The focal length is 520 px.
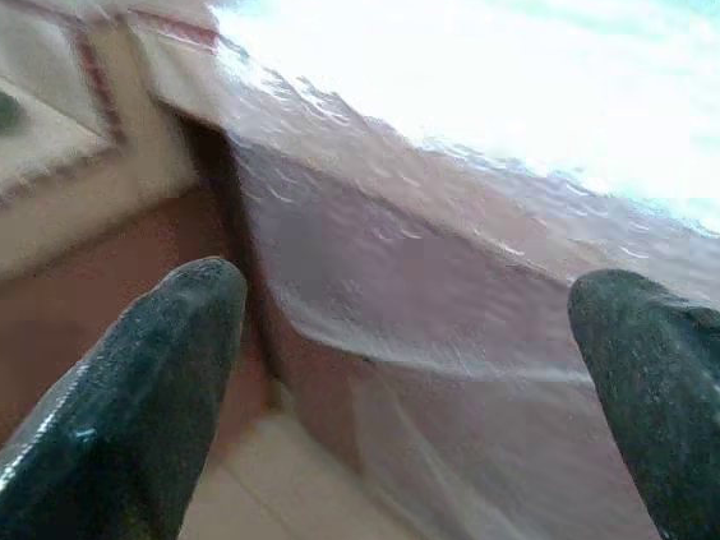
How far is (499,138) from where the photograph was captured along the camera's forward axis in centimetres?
22.5

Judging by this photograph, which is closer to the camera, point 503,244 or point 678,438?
point 678,438

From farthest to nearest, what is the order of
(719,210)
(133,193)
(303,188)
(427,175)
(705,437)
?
1. (133,193)
2. (303,188)
3. (427,175)
4. (719,210)
5. (705,437)

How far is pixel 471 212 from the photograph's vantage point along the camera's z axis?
262mm

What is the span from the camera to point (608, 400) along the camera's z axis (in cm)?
9.0

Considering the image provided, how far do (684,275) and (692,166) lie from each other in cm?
4.3

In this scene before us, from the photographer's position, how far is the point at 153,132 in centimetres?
51.0

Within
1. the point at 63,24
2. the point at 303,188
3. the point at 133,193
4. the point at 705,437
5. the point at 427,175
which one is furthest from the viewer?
the point at 133,193

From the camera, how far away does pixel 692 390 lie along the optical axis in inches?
2.61

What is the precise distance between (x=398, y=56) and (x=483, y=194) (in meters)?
0.08

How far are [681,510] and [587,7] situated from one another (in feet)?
0.83

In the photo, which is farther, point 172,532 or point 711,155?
point 711,155

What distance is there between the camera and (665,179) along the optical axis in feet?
0.61

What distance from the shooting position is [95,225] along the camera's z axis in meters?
0.51

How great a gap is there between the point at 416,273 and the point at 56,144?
0.35 meters

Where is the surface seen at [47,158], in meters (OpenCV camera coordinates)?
(-0.276, -0.098, 0.452)

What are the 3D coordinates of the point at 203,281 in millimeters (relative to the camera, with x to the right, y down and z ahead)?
(-26, 2, 86)

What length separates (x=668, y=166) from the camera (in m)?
0.18

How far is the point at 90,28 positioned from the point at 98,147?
0.10 metres

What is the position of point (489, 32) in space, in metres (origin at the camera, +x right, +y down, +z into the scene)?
(0.063, -0.115, 0.244)

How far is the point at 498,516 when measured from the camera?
1.688ft

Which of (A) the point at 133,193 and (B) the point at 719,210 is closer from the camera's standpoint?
(B) the point at 719,210

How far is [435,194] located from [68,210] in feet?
1.25
